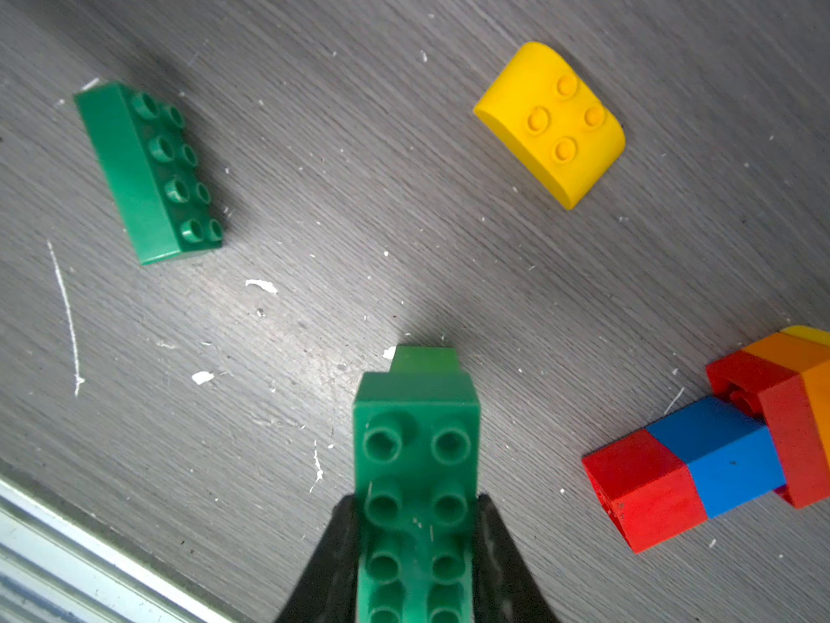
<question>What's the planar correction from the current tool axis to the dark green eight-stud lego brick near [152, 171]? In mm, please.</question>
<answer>108 millimeters to the left, then 71 millimeters up</answer>
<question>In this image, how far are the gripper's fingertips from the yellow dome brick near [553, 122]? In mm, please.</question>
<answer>about 141 millimeters</answer>
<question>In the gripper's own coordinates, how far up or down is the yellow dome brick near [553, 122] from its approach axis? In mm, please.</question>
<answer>87 millimeters up</answer>
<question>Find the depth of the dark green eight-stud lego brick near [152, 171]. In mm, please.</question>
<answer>about 140 millimeters</answer>
